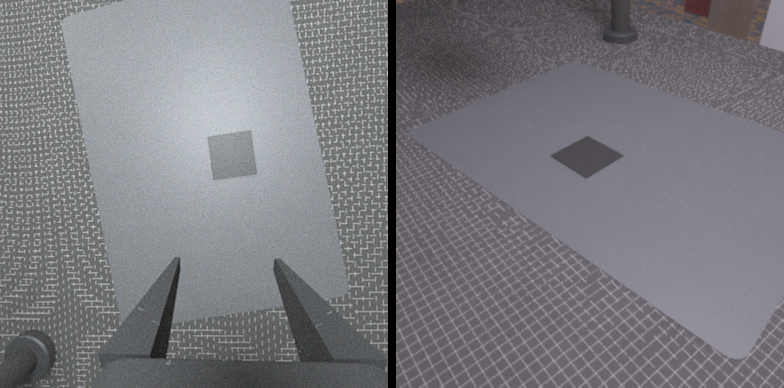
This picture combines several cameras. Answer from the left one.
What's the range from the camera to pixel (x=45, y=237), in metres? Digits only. 0.464
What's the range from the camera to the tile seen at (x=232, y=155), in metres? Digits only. 0.412
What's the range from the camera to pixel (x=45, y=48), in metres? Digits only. 0.460
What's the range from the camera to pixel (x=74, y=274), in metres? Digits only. 0.457
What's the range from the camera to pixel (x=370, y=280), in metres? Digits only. 0.386
